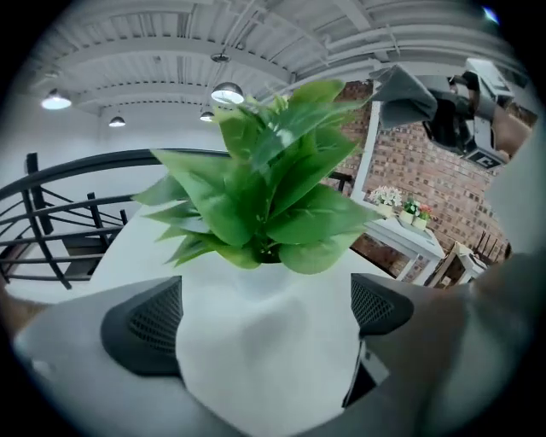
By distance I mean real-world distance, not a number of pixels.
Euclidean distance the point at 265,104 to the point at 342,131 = 8 ft.
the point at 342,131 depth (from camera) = 5 ft.
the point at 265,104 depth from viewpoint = 9 ft.
